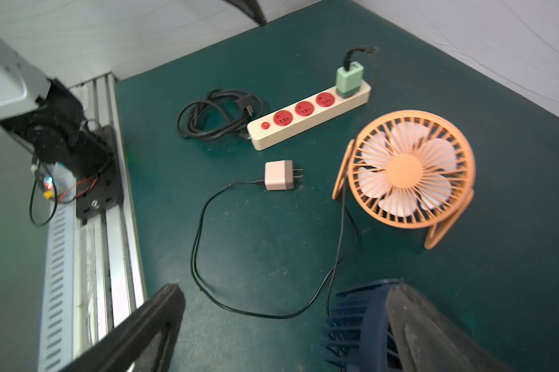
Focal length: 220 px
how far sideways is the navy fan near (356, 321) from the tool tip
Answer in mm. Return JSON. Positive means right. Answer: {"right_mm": 64}
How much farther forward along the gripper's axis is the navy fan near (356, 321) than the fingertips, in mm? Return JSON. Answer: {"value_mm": 50}
